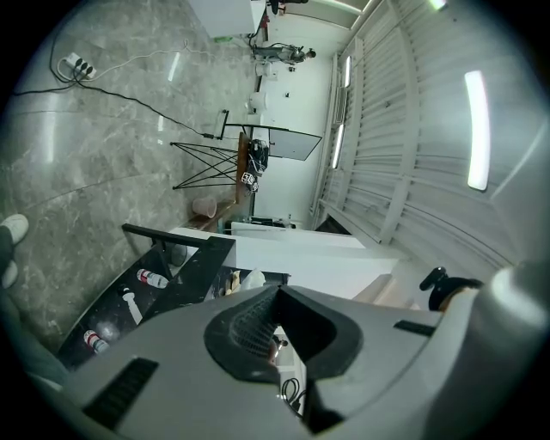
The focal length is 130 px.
How far is point x=315, y=184 away from point x=278, y=186, in feet?
=> Somewhere around 4.7 ft.
From the camera, how far is point x=374, y=296, in feet?
=> It's 15.7 ft away.
Is it point x=200, y=228 or point x=278, y=186 that's closer to the camera?
=> Point x=200, y=228.
which one closer to camera, point x=249, y=131 or point x=387, y=155?
=> The closer one is point x=387, y=155.
Point x=363, y=167 from point x=249, y=131, distance, in feet?
=> 11.1 ft
